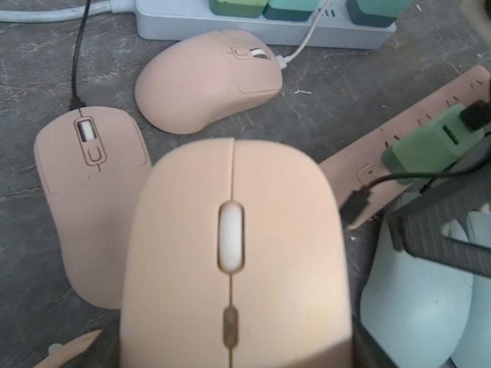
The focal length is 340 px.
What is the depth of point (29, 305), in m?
0.173
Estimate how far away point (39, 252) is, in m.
0.184
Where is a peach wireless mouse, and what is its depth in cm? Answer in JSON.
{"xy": [236, 360], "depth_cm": 7.4}
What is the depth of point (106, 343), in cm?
8.1
